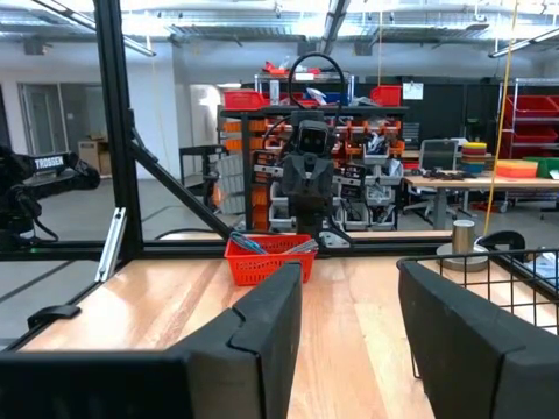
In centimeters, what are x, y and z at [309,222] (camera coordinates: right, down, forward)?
(6.1, 2.7, 75.5)

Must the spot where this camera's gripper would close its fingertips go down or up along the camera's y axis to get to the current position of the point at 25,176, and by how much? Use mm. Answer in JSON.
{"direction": "up", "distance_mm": 85}

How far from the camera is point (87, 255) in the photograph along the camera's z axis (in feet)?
2.615

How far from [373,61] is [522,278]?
4.994 meters

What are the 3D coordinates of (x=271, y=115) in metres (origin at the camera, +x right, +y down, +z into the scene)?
(-0.046, -0.649, 2.626)

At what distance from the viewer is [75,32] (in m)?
5.233

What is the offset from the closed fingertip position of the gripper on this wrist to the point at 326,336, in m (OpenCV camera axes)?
(0.040, 0.143, 0.367)

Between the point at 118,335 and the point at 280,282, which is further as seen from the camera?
the point at 118,335

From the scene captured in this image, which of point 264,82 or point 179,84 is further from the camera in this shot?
point 179,84

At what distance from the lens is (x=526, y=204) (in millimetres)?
4474

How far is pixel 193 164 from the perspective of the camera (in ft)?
17.761

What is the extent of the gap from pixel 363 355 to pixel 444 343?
1.284 ft

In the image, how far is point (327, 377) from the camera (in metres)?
0.396

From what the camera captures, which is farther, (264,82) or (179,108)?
(179,108)

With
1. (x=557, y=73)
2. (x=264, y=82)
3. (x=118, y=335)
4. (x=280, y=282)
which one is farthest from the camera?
(x=557, y=73)

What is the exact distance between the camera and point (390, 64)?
5.014 metres

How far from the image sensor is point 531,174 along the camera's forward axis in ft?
7.872

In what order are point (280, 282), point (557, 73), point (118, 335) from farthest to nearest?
point (557, 73), point (118, 335), point (280, 282)

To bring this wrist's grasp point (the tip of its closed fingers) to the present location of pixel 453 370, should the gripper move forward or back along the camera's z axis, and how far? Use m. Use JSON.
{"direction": "back", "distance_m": 0.038}

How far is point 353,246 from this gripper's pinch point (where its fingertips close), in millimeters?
681

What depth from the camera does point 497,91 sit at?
4.750m

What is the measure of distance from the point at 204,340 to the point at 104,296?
62.5 centimetres

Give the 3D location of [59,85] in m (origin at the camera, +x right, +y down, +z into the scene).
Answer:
(-3.016, -1.714, 5.477)

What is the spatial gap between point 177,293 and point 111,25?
0.498 metres

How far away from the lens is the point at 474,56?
495.3 centimetres

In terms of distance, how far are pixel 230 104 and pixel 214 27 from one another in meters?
2.815

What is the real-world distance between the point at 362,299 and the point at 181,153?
5.086 meters
